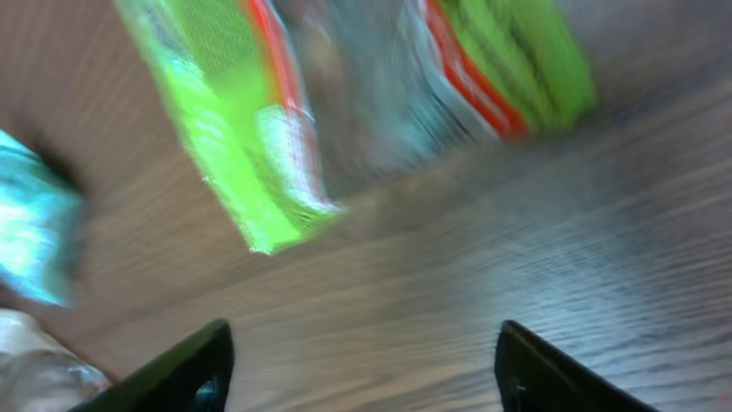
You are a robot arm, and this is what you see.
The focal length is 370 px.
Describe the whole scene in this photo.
A blurry view looks down on a brown, wood-grained surface, with two dark gripper tips at the bottom edge. A bright green item with a clear-looking middle and red and white stripes lies at the top. A teal item and a pale, shiny item are partly visible at the left.
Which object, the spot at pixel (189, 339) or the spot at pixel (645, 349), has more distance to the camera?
That would be the spot at pixel (645, 349).
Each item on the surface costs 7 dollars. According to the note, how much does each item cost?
Each item costs 7 dollars.
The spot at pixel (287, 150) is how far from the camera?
6.8 in or so.
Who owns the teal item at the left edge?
Can't tell from the photo.
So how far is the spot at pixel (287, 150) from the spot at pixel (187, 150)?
Roughly 2.7 in in a straight line.
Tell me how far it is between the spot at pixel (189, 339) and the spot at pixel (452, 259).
4.4 in
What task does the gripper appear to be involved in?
It seems to be picking up or sorting items lying on a surface.
